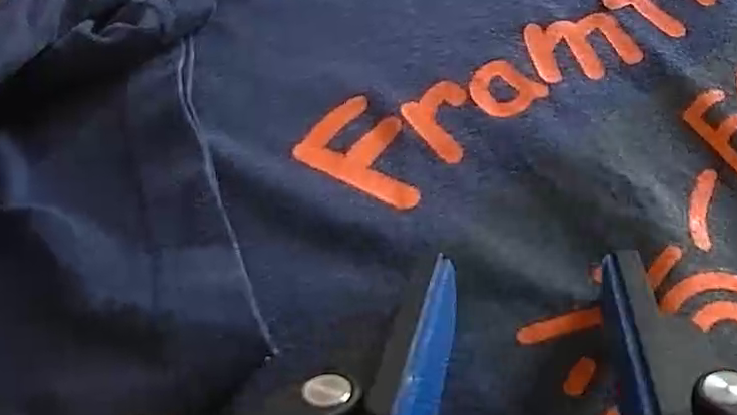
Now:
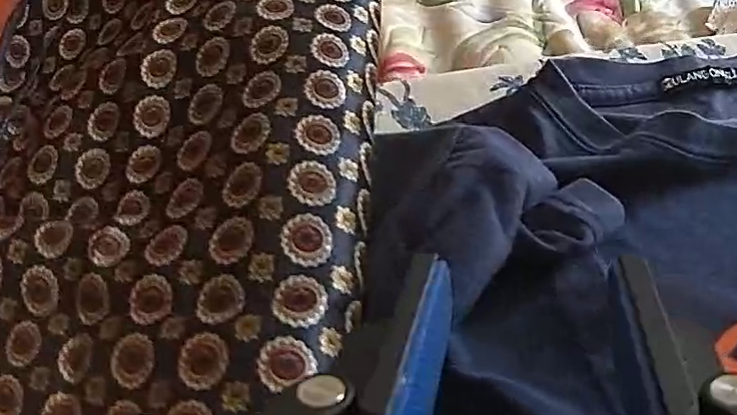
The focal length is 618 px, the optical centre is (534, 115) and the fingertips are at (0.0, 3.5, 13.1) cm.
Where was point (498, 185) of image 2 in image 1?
out of view
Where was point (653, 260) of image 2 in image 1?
[257, 45]
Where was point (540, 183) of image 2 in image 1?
out of view
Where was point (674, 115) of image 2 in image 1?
out of view
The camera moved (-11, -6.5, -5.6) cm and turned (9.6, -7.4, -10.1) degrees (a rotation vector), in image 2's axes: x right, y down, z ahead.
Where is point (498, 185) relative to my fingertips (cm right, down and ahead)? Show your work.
Same point in image 1: out of view, so can't triangulate
Depth ≈ 22.2 cm
Right of the camera = (x - centre x) * depth / focal length = (498 - 534) * 22.2 / 618 = -1.3 cm
Down from the camera = (y - centre y) * depth / focal length = (185 - 115) * 22.2 / 618 = 2.5 cm
From the fingertips = (right, down, depth) - fingertips = (-1.3, 2.5, 22.2) - (0.0, 3.5, 13.1) = (-1.3, -1.0, 9.1) cm
Would the fingertips close on that exact spot? no
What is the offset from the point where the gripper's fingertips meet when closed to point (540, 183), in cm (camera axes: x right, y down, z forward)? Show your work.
Same point in image 1: out of view, so can't triangulate
Depth ≈ 24.3 cm
Right of the camera = (x - centre x) * depth / focal length = (540 - 534) * 24.3 / 618 = 0.2 cm
Down from the camera = (y - centre y) * depth / focal length = (183 - 115) * 24.3 / 618 = 2.7 cm
From the fingertips = (right, down, depth) - fingertips = (0.2, 2.7, 24.3) - (0.0, 3.5, 13.1) = (0.2, -0.8, 11.2) cm
Would the fingertips close on that exact spot? no
